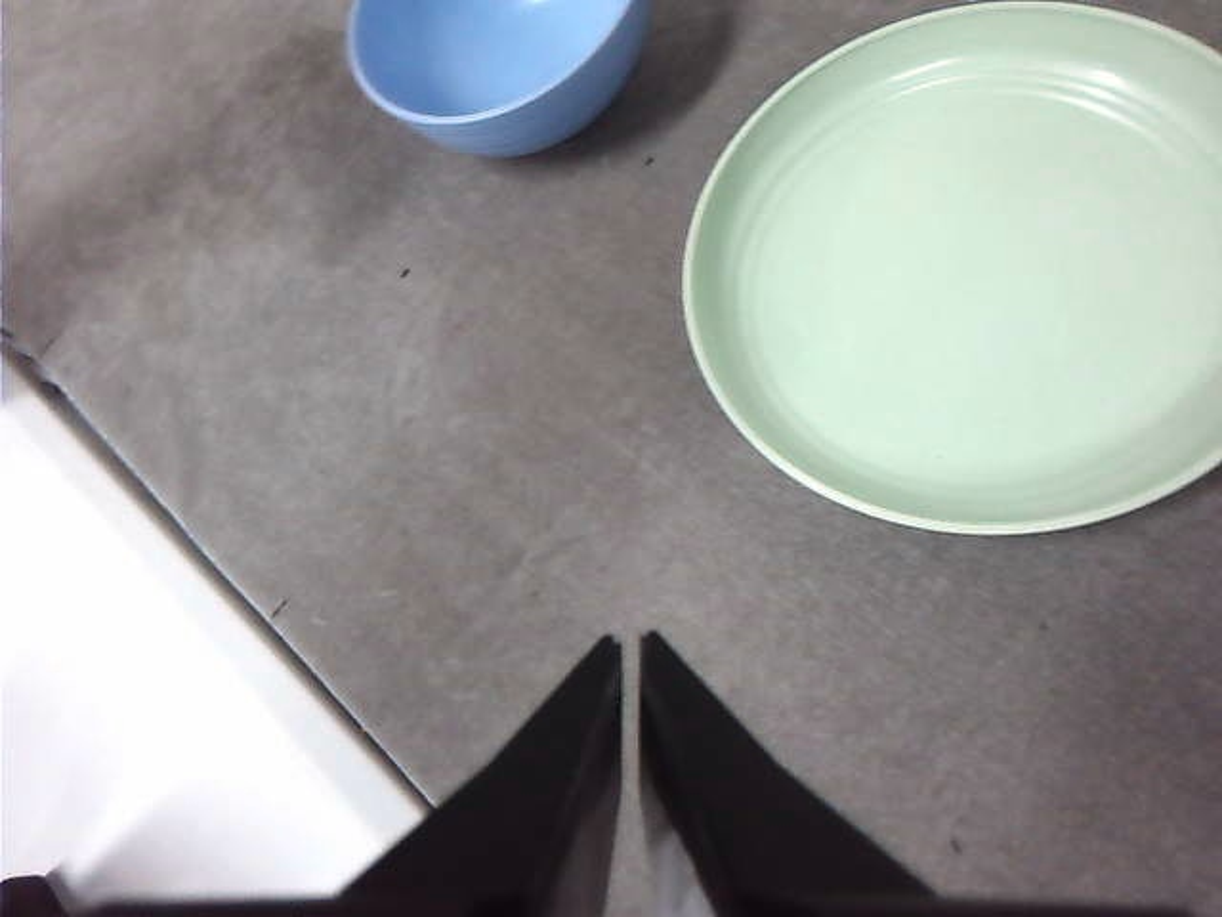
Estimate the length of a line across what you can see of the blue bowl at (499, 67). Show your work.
Actual size ≈ 11.5 cm
Edges: (356, 79), (627, 79)
Size in pixels = 627 − 356 = 271 px
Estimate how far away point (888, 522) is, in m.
0.295
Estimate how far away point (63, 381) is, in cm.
44.0
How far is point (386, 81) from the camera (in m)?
0.378
